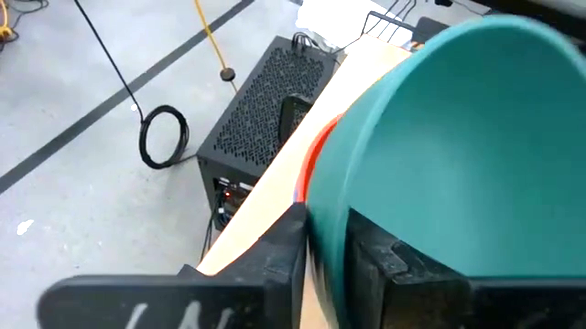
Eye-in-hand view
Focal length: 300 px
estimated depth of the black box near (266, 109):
90.1 cm
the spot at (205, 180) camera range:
88.6 cm
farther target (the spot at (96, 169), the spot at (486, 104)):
the spot at (96, 169)
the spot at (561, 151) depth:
13.5 cm
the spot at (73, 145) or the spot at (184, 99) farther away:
the spot at (184, 99)
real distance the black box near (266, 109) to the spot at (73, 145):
108.3 cm
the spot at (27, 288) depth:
106.0 cm
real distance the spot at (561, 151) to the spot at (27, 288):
149.7 cm
